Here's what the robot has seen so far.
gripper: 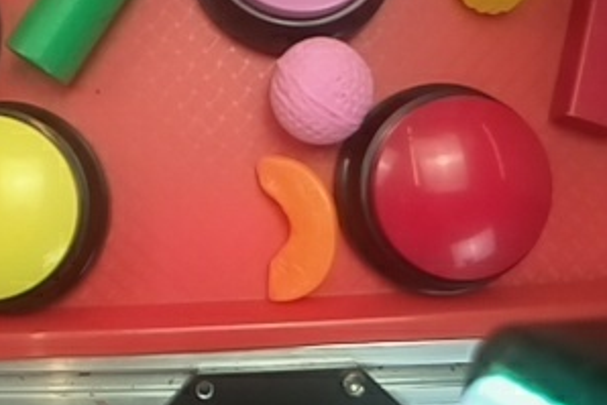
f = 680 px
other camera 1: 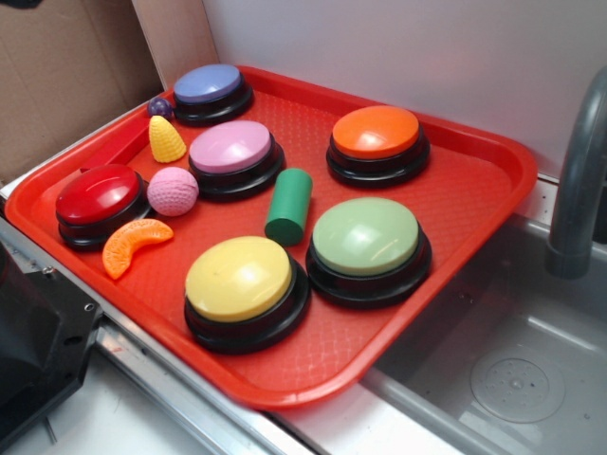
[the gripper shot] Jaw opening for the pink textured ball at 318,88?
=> roughly 1.6 inches
